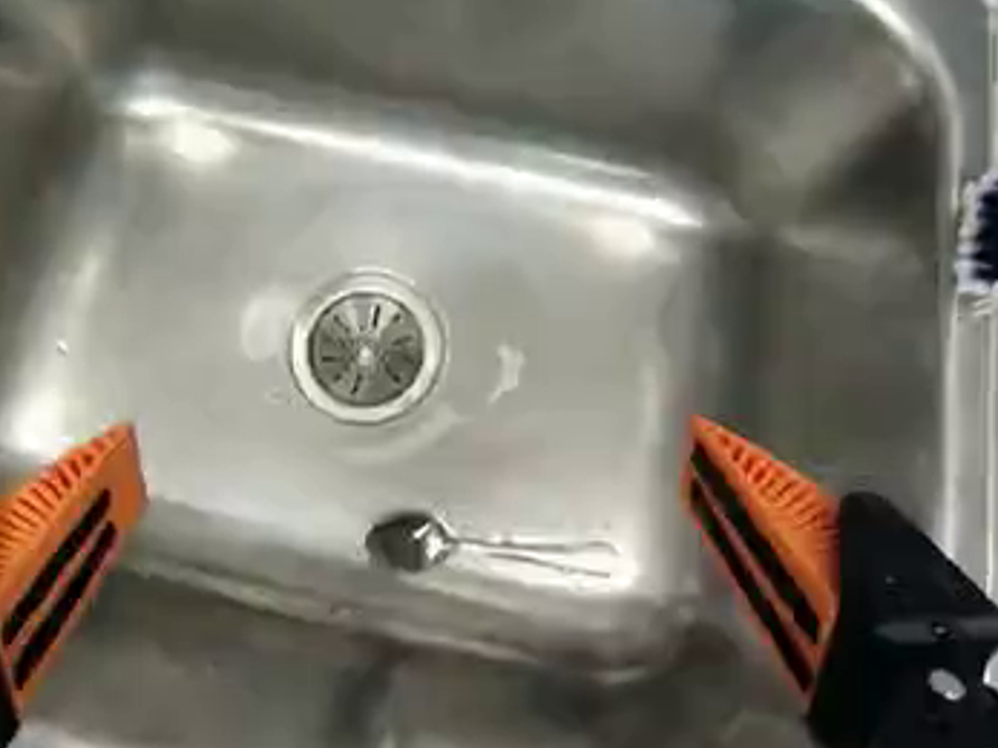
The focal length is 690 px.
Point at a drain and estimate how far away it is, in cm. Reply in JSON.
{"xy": [369, 338], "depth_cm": 50.4}
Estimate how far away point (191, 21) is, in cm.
48.1
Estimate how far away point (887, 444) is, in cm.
31.7
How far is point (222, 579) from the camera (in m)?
0.459
